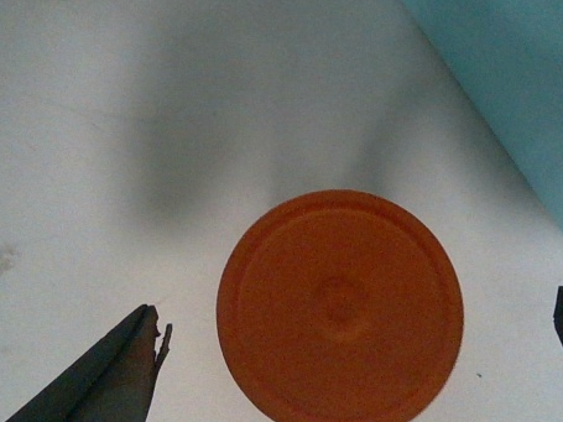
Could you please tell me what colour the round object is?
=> Reddish orange
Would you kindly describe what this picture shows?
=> A round, reddish-orange, lid-like object sits on a pale surface, with a blue-green object at the top right and dark gripper parts at the left and right edges.
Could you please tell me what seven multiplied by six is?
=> Seven multiplied by six is forty-two.
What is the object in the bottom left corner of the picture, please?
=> It appears to be a dark finger of the gripper.
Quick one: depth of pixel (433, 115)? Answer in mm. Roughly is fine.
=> 184 millimetres.
